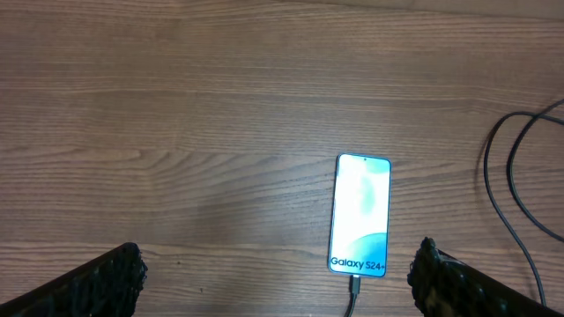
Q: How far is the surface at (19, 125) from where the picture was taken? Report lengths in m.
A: The range from the camera to the surface at (19, 125) is 0.388m.
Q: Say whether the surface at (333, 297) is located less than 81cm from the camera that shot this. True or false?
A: True.
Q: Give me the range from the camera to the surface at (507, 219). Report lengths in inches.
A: From the lens, the surface at (507, 219) is about 15.9in away.
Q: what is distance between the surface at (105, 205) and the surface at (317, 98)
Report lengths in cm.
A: The distance separating the surface at (105, 205) and the surface at (317, 98) is roughly 32.6cm.
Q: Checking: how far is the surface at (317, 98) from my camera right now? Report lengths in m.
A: The estimated depth of the surface at (317, 98) from the camera is 0.424m.
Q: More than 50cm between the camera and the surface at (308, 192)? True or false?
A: False.
